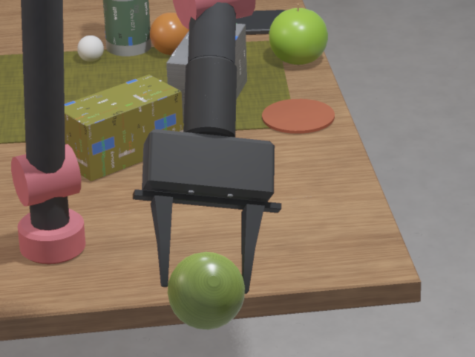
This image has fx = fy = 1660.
How far is the spot at pixel [234, 76] away from the coaster at [297, 116]?
a) 1.24 meters
b) 0.30 meters
c) 0.61 meters
c)

I'd like to know which is nearer the camera: the coaster at [297, 116] or the spot at pixel [13, 9].
a) the coaster at [297, 116]
b) the spot at pixel [13, 9]
a)

Find the distance between the box at [119, 123] and the camera.
a) 2.98 meters
b) 1.92 meters
b)

Please report the distance between the lens and the ball at [90, 48].
a) 2.20 meters
b) 8.27 meters
c) 4.26 meters
a)

How far away does the spot at pixel [79, 259] sit from the point where this was shot?
a) 0.82 meters
b) 1.77 meters
b)

Estimate the camera's range to the spot at pixel [281, 50].
a) 3.36 meters
b) 2.16 meters
b)

